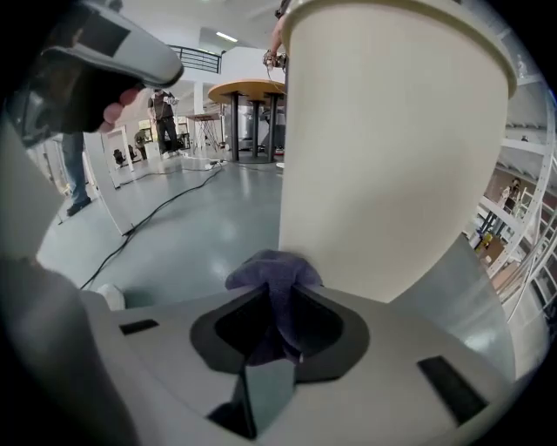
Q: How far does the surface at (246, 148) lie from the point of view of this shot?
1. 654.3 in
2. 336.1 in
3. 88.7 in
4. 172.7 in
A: 3
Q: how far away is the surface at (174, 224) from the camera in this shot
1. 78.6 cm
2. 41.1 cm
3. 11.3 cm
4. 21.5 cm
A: 2
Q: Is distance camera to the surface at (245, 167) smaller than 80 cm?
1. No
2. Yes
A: 1
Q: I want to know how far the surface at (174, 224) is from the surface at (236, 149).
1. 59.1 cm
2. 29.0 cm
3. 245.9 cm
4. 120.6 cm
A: 4
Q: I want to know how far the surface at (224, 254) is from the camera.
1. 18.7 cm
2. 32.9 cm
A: 2
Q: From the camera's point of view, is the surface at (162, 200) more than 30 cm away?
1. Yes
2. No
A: 1
